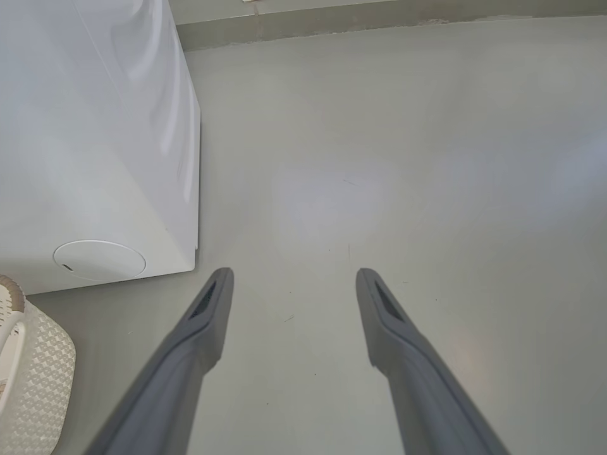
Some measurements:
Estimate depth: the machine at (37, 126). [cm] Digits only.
21.6
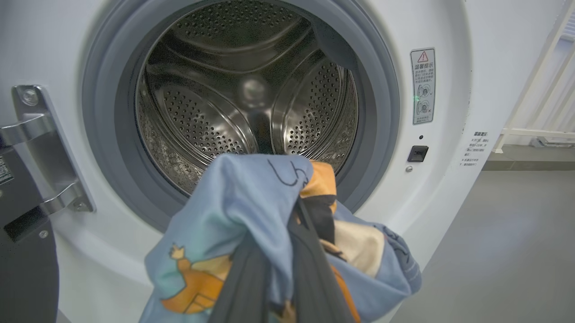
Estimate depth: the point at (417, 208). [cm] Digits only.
28.7
